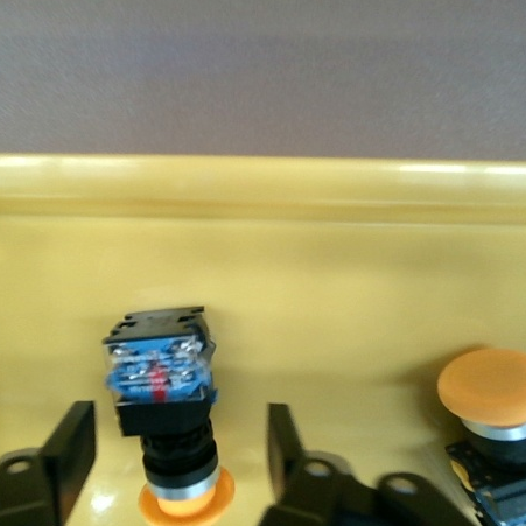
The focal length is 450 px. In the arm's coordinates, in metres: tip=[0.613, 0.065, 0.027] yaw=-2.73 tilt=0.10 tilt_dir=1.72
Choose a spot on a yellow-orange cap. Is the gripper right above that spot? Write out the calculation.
Yellow-orange cap: pixel (187, 512)
Spot straight below the gripper: (184, 426)
Offset right in the image ≈ 0.001 m
Offset up in the image ≈ -0.035 m
Image right, in the arm's axes = (cos(yaw), sin(yaw)) = (cos(-2.73), sin(-2.73)) = (-0.916, -0.400)
Image up, in the arm's axes = (-sin(yaw), cos(yaw)) = (0.400, -0.916)
Move = offset right × image right + offset up × image up = 0.001 × (-0.916, -0.400) + (-0.035) × (0.400, -0.916) = (-0.015, 0.032) m
New position = tip + move = (0.613, 0.065) + (-0.015, 0.032) = (0.598, 0.097) m
Distance to move = √((-0.015)² + 0.032²) = 0.035 m
Lined up (within 0.02 m)? 0.035 ≥ 0.02, so no
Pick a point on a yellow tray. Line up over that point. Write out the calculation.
Yellow tray: pixel (304, 247)
Spot straight below the gripper: (184, 426)
Offset right in the image ≈ 0.047 m
Offset up in the image ≈ 0.060 m
Image right, in the arm's axes = (cos(yaw), sin(yaw)) = (cos(-2.73), sin(-2.73)) = (-0.916, -0.400)
Image up, in the arm's axes = (-sin(yaw), cos(yaw)) = (0.400, -0.916)
Move = offset right × image right + offset up × image up = 0.047 × (-0.916, -0.400) + 0.060 × (0.400, -0.916) = (-0.019, -0.074) m
New position = tip + move = (0.613, 0.065) + (-0.019, -0.074) = (0.594, -0.009) m
Distance to move = √((-0.019)² + (-0.074)²) = 0.076 m
Lined up already (within 0.02 m)? 0.076 ≥ 0.02, so no
